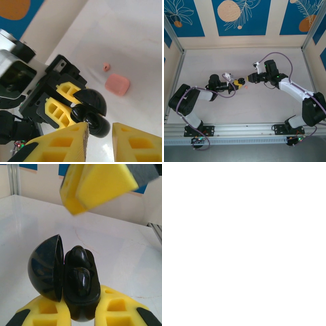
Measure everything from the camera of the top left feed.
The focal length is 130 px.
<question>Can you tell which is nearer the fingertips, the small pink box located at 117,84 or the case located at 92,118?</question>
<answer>That would be the case.</answer>
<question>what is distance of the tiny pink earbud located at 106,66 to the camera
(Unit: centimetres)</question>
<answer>35.7 centimetres, roughly.</answer>
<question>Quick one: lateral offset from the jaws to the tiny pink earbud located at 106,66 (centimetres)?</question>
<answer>Approximately 1.9 centimetres right.</answer>
